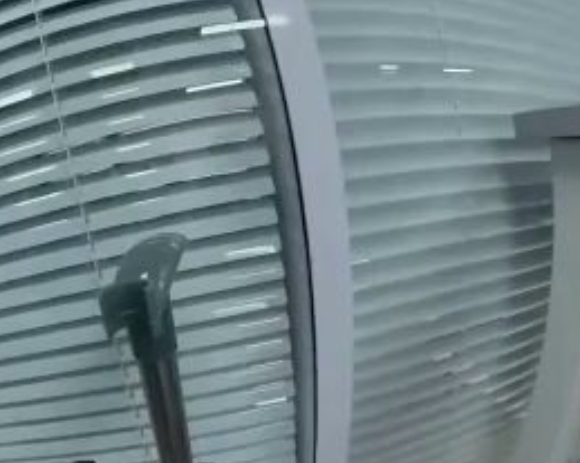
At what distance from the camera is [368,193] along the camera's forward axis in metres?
0.296

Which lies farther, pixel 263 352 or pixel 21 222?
pixel 263 352

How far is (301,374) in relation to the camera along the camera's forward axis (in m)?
0.310

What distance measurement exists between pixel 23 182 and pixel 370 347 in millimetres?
333

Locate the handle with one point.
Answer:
(160, 392)

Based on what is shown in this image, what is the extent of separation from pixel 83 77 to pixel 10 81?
61mm

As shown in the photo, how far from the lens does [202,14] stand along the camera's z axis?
0.254 metres

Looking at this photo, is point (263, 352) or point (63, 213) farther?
point (263, 352)

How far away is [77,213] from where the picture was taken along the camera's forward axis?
0.230m

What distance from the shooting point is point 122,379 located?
252 mm

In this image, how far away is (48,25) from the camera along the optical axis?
209mm

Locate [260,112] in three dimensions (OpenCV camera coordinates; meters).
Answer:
(-0.019, -0.093, 0.274)

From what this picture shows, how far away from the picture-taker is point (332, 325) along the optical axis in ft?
0.931

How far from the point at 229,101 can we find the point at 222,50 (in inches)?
1.62

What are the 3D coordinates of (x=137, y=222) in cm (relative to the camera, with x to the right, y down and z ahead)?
(-11.4, -1.0, 24.7)

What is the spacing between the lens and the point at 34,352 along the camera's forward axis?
0.724 ft

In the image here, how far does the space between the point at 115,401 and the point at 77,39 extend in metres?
0.314
